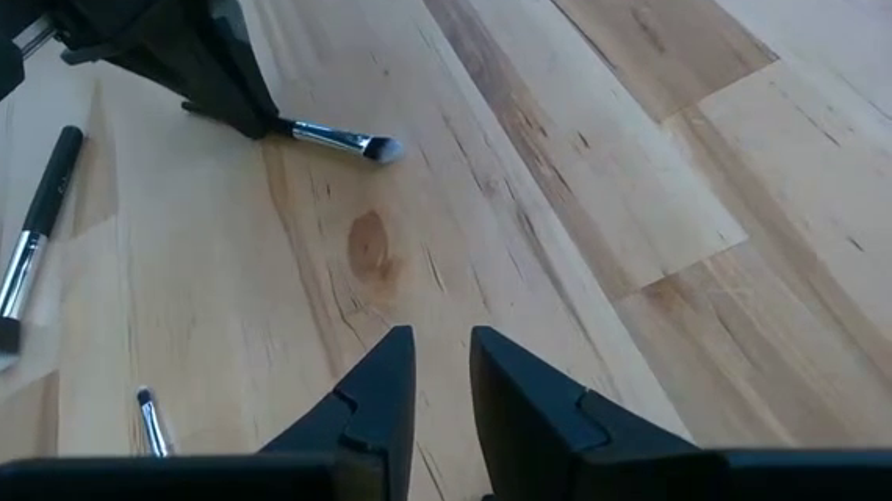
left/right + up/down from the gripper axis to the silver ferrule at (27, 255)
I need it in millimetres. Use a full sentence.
The alignment correction needed for the silver ferrule at (27, 255) in the end effector's frame is 204 millimetres to the left and 34 millimetres down.

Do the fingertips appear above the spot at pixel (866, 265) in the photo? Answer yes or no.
No.

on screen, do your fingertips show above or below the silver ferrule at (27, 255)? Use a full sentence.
The fingertips appear below the silver ferrule at (27, 255) in the picture.

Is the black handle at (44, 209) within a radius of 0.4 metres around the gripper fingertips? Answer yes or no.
Yes.

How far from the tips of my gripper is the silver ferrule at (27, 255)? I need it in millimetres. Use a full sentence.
The distance separating the silver ferrule at (27, 255) from the fingertips is 253 millimetres.

